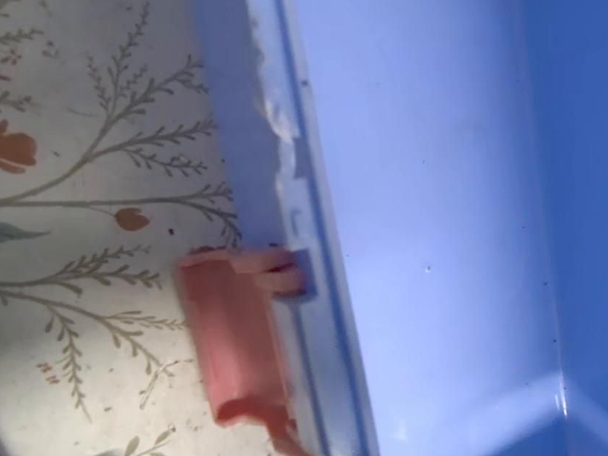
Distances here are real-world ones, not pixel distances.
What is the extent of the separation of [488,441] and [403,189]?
9.7 centimetres

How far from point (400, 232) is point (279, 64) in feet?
0.268

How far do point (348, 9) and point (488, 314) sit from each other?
0.106m

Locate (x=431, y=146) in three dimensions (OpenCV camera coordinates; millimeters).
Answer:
(43, -25, 159)

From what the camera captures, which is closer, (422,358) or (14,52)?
(14,52)

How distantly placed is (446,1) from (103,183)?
11.6cm

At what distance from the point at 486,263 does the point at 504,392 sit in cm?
4.8

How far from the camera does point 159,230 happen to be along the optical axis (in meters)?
0.155

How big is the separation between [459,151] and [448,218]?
2.1 cm

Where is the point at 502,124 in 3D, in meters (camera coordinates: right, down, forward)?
(0.070, -0.034, 0.165)

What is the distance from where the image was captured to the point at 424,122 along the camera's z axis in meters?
0.158

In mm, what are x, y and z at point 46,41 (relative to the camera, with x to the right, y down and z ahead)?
(-64, -44, 146)

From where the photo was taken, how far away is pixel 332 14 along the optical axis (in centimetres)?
15.2

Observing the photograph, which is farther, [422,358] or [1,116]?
[422,358]

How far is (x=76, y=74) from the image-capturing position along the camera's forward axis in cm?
14.9

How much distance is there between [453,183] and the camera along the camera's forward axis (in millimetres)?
162

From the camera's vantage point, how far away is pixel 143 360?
5.95 inches

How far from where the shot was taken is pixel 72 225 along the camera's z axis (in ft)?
0.480

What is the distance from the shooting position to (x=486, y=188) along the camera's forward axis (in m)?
0.165

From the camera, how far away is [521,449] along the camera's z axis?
177mm
